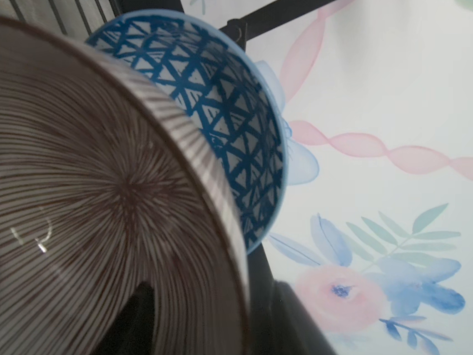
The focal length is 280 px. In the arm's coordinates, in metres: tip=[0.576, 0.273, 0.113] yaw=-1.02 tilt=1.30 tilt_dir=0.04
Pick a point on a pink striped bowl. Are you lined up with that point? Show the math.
Pink striped bowl: at (73, 240)
Going straight down, the gripper lands at: (171, 298)
Offset right in the picture ≈ -0.019 m
Offset up in the picture ≈ 0.020 m
Picture right, in the arm's axes = (cos(yaw), sin(yaw)) = (cos(-1.02), sin(-1.02)) = (0.523, -0.852)
Picture up, in the arm's axes = (-sin(yaw), cos(yaw)) = (0.852, 0.523)
Move = offset right × picture right + offset up × picture up = -0.019 × (0.523, -0.852) + 0.020 × (0.852, 0.523) = (0.007, 0.027) m
New position = tip + move = (0.576, 0.273) + (0.007, 0.027) = (0.583, 0.300) m
Length of the move = √(0.007² + 0.027²) = 0.028 m
Lined up (within 0.02 m)? 0.028 ≥ 0.02, so no
